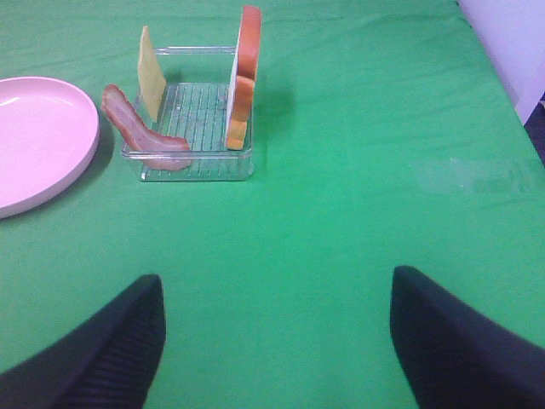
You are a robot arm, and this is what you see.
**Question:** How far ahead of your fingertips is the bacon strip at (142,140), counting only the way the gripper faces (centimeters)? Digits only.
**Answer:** 33.9

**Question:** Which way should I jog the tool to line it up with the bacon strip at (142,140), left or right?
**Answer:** left

